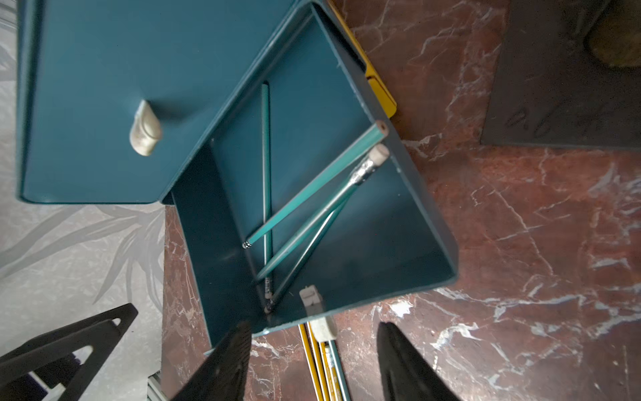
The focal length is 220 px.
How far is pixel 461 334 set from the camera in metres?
0.19

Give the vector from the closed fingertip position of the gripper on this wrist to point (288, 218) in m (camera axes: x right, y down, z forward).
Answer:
(-0.022, -0.037, 0.097)

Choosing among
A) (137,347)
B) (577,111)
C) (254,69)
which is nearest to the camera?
(254,69)

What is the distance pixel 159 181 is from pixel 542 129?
28.5cm

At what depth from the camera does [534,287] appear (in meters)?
0.17

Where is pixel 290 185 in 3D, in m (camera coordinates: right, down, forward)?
(-0.019, -0.012, 0.187)

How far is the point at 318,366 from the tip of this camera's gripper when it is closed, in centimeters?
22.3

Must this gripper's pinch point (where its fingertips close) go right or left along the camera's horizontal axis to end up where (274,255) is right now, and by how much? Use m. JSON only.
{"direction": "left", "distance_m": 0.035}

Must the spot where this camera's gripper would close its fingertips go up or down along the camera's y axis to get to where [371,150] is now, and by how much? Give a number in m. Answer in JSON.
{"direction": "up", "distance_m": 0.072}

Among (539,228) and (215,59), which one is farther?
(539,228)

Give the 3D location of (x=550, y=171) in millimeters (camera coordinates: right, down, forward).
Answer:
(172, -20, 162)

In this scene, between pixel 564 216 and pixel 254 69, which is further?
pixel 564 216

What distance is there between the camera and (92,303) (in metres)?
0.50

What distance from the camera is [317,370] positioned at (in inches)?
10.80

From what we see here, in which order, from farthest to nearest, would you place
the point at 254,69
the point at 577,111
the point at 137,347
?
the point at 137,347 > the point at 577,111 > the point at 254,69

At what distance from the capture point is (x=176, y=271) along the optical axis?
50.1cm

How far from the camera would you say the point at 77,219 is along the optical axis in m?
0.47

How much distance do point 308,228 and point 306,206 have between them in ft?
0.05

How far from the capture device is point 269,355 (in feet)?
1.07

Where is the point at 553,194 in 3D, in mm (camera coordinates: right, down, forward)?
(173, -5, 161)

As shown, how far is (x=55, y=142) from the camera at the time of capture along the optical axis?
114 mm

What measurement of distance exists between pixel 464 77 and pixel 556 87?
59 mm

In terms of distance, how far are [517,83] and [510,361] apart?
0.650 ft

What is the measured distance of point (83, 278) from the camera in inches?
19.00

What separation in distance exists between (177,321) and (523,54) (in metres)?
0.66

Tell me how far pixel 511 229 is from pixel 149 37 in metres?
0.25

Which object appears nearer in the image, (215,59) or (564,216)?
(215,59)
